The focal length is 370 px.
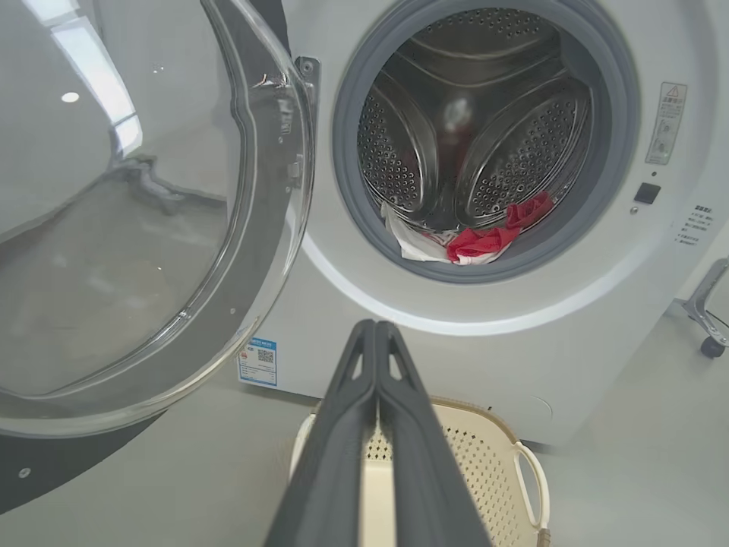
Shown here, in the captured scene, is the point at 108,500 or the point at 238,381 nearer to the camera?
the point at 108,500

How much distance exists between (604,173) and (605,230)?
0.243 feet

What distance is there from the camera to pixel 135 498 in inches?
17.27

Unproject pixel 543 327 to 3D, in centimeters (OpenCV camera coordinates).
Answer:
(24.0, 7.2, 49.0)

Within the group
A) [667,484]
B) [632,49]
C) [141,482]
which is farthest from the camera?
[667,484]

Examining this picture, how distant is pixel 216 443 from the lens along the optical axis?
0.525 metres

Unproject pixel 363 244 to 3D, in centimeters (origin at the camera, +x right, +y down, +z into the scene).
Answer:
(-0.1, -3.9, 49.6)

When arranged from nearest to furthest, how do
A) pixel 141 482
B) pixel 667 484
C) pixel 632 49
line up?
1. pixel 632 49
2. pixel 141 482
3. pixel 667 484

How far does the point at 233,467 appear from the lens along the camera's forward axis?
1.644ft

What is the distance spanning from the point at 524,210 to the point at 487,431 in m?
0.292

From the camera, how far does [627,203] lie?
40.0 cm

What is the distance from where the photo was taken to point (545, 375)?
526 mm

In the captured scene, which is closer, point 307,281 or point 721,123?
point 721,123

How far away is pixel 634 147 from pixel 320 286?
392 mm

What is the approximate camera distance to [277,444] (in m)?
0.546

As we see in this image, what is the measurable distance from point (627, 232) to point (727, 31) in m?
0.199

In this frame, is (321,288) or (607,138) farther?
(321,288)

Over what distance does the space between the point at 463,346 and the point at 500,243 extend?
161 mm

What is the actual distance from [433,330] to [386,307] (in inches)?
2.94

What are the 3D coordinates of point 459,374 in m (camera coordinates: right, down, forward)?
(0.145, 0.154, 0.559)

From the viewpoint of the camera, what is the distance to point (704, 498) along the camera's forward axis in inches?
24.35

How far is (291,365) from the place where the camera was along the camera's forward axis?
57.8cm

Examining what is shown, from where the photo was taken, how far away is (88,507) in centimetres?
41.5
